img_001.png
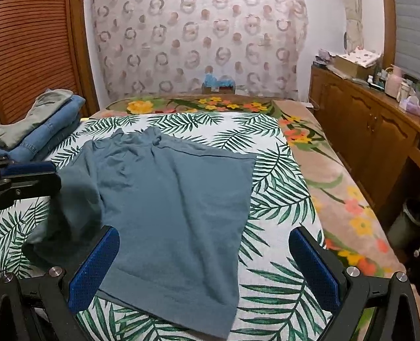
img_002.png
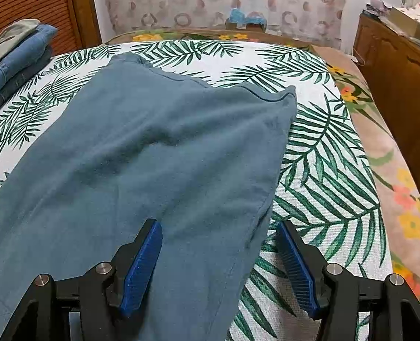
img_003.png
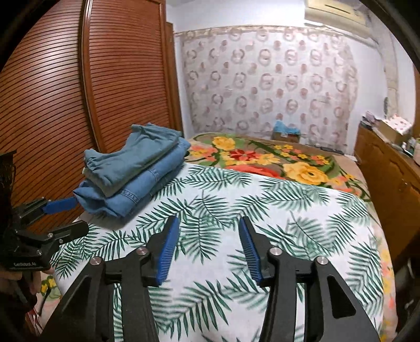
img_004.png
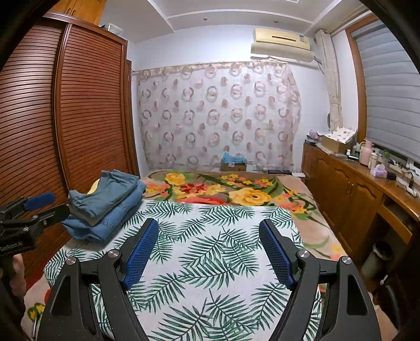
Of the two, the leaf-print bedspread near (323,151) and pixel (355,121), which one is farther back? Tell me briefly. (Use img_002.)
Probably pixel (355,121).
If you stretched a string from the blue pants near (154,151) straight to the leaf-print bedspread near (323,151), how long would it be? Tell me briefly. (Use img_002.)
Roughly 12.4 centimetres.
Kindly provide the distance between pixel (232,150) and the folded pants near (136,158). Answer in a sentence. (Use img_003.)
They're about 90.8 centimetres apart.
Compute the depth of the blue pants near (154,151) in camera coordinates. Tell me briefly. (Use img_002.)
About 14.8 centimetres.
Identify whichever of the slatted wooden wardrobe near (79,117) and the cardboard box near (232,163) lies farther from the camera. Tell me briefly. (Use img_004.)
Farther: the cardboard box
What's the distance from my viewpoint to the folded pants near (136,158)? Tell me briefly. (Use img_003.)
Around 35.9 centimetres.
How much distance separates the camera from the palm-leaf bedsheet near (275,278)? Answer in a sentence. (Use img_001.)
It's roughly 16.8 centimetres from the lens.
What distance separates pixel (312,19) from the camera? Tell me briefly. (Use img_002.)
141.9 centimetres.
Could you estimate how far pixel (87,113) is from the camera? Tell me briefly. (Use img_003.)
Looks like 63.9 centimetres.
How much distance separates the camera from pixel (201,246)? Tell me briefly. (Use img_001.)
19.7 centimetres or so.
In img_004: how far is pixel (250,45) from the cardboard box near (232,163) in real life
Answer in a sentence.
It comes to 152.5 centimetres.
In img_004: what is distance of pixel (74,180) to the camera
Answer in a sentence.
It's 73.8 centimetres away.
